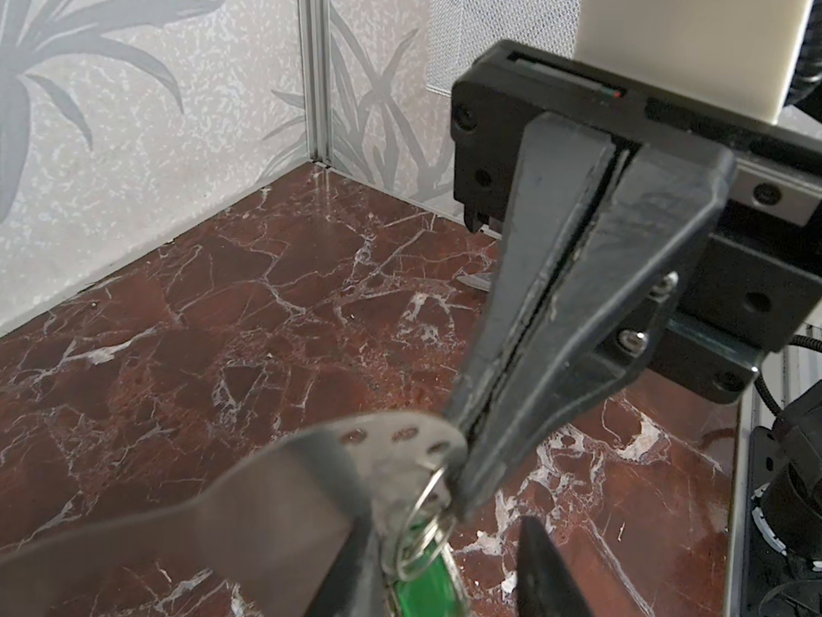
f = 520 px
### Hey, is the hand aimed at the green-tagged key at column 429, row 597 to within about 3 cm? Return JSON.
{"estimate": true}

